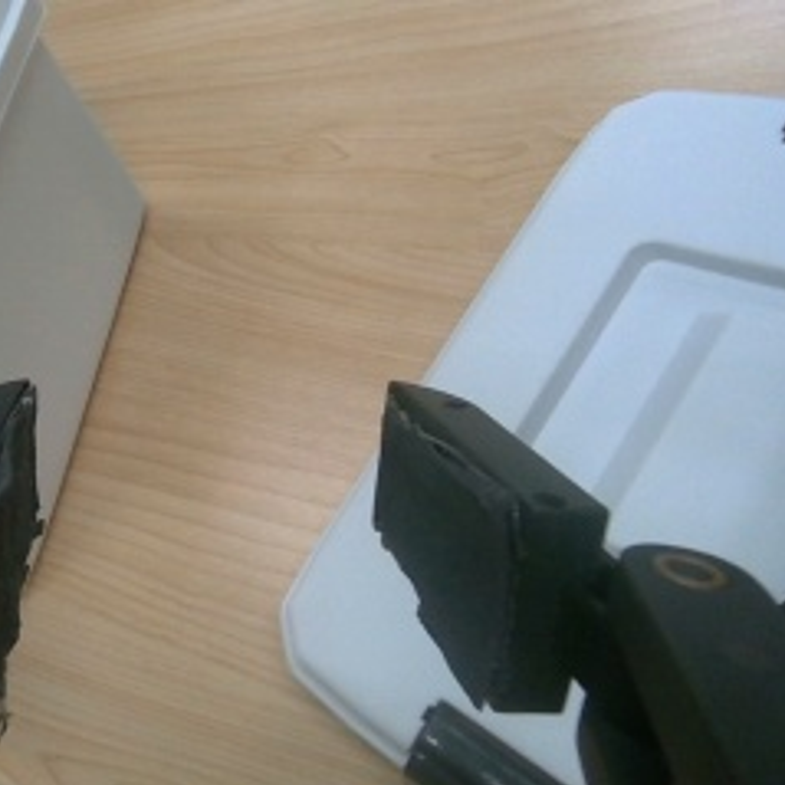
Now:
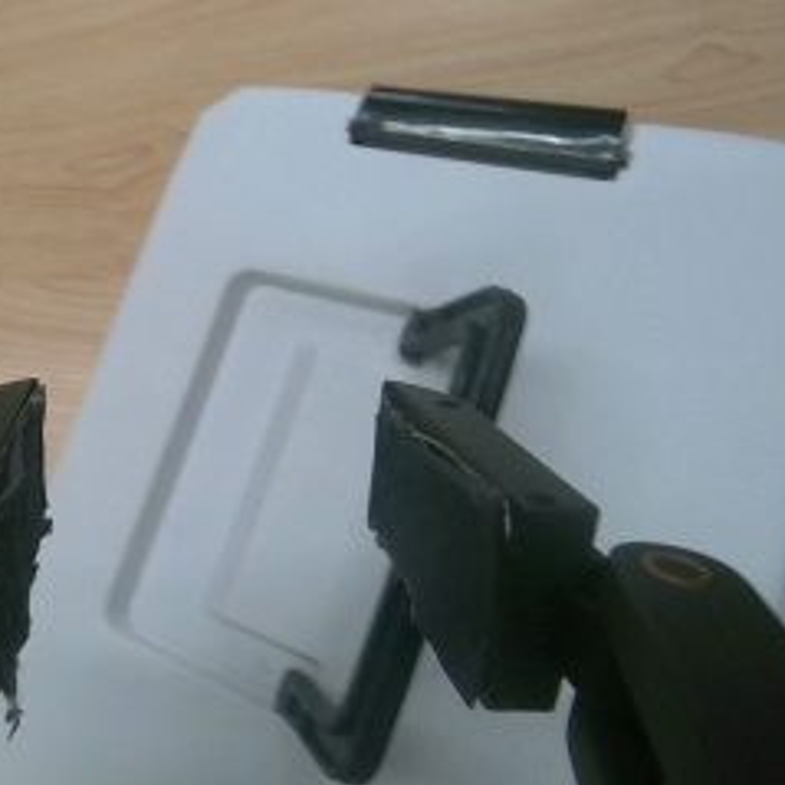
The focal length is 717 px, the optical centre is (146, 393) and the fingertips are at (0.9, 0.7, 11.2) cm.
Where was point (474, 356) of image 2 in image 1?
out of view
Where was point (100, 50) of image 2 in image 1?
[480, 65]
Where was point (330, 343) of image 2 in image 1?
[739, 316]
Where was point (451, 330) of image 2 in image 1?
out of view
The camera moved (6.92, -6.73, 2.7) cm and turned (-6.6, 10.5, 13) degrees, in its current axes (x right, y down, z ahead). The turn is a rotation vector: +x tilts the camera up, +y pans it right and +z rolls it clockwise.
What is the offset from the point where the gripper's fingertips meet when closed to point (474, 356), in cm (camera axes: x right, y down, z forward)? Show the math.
Match in image 1: out of view, so can't triangulate
Estimated depth ≈ 14.6 cm
Right of the camera = (x - centre x) * depth / focal length = (474 - 146) * 14.6 / 717 = 6.7 cm
Down from the camera = (y - centre y) * depth / focal length = (356 - 393) * 14.6 / 717 = -0.8 cm
From the fingertips = (right, down, depth) - fingertips = (6.7, -0.8, 14.6) - (0.9, 0.7, 11.2) = (5.8, -1.5, 3.4) cm
If I closed now, would that point be between the fingertips? no
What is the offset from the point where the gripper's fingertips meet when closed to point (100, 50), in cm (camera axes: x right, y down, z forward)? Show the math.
Match in image 1: (480, 65)
Lens distortion: small
Corrected for the turn = (480, 65) rotated by (6.6, -10.5, -13) degrees = (258, -72)
Parallax in x = 258 - 100 = 158 px
Pixels from centre = 258 - 146 = 112 px
Depth = (focal length * move right - pixels from centre * move ahead) / parallax = (717 * 6.92 - 112 * 2.7) / 158 = (4961.64 - 302.4) / 158 = 4659.24 / 158 = 29.5 cm
Right of the camera = (x - centre x) * depth / focal length = (100 - 146) * 29.5 / 717 = -1.9 cm
Down from the camera = (y - centre y) * depth / focal length = (50 - 393) * 29.5 / 717 = -14.1 cm
From the fingertips = (right, down, depth) - fingertips = (-1.9, -14.1, 29.5) - (0.9, 0.7, 11.2) = (-2.8, -14.8, 18.3) cm
If I closed now, would that point be between the fingertips? no
